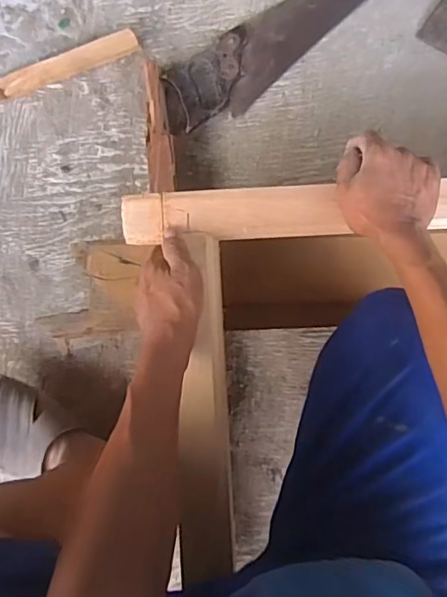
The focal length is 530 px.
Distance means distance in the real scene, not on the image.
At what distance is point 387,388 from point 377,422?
34mm

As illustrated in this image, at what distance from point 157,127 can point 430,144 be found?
38.8cm

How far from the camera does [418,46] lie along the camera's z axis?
70.2cm

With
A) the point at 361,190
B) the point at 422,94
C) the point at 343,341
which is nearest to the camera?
the point at 361,190

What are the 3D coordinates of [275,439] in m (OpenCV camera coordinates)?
(0.079, 0.196, 0.812)

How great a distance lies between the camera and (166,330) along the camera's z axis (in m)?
0.52

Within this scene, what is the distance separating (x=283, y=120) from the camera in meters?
0.74

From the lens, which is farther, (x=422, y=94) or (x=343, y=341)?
(x=422, y=94)

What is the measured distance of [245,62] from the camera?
0.72m

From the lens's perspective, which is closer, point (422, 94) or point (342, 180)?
point (342, 180)

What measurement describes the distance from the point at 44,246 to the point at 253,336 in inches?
13.34

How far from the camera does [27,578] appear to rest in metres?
0.43

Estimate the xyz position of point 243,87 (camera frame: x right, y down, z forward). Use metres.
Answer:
(0.030, -0.310, 0.732)

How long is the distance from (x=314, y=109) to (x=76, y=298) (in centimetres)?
44.7

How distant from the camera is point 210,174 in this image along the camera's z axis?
0.77m

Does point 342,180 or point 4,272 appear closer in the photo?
point 342,180

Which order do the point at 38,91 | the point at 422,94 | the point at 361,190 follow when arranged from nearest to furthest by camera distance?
1. the point at 361,190
2. the point at 422,94
3. the point at 38,91

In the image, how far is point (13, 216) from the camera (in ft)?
2.66

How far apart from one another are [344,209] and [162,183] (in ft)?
0.96

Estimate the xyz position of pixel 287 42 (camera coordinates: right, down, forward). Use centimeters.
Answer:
(9.3, -37.2, 71.6)

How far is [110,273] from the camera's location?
2.262ft

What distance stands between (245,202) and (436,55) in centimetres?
39.3

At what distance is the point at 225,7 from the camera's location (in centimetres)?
73.7
